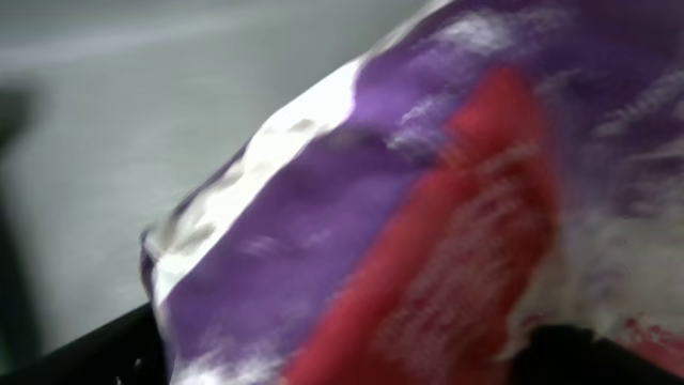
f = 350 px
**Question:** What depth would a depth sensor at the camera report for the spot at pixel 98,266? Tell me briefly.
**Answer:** About 12.9 centimetres from the camera.

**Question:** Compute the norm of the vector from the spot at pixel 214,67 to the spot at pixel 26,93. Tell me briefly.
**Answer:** They're about 6.3 centimetres apart.

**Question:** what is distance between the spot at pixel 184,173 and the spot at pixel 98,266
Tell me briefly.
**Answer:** approx 5.0 centimetres

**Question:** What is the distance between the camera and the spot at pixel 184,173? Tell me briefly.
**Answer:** The spot at pixel 184,173 sits about 12.1 centimetres away.

